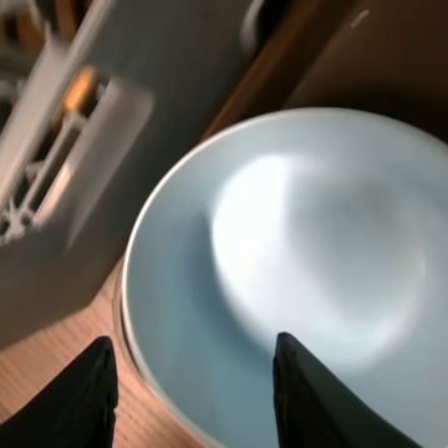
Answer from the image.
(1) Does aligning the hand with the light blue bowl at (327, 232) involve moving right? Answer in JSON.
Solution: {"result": true}
